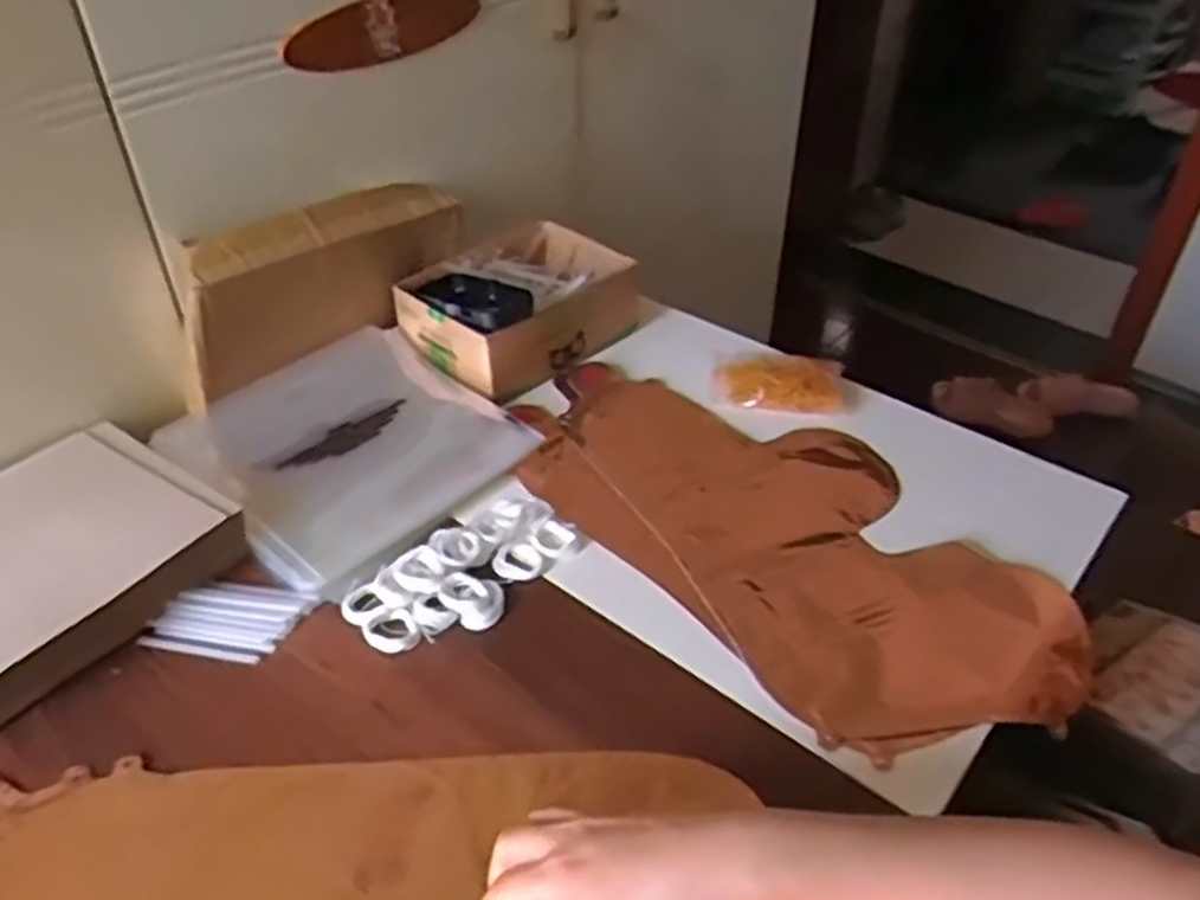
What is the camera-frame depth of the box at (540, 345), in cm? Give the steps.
Edge pixels: (422, 354), (628, 256)
Real size across the line of sight ≈ 20.3 cm
Size in pixels = √((628 − 422)² + (354 − 256)²) = 228 px
Focal length ≈ 920 px
Depth = focal length × real size / size in pixels = 920 × 20.3 / 228 = 81.9 cm
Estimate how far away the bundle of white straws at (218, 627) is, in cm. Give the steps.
Edge pixels: (138, 641), (319, 602)
Real size across the line of sight ≈ 11.9 cm
Size in pixels = √((319 − 138)² + (641 − 602)²) = 185 px
Depth = focal length × real size / size in pixels = 920 × 11.9 / 185 = 59.2 cm
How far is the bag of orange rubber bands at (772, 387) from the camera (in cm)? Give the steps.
Edge pixels: (714, 376), (844, 388)
Real size across the line of sight ≈ 11.1 cm
Size in pixels = √((844 − 714)² + (388 − 376)²) = 131 px
Depth = focal length × real size / size in pixels = 920 × 11.1 / 131 = 78.0 cm
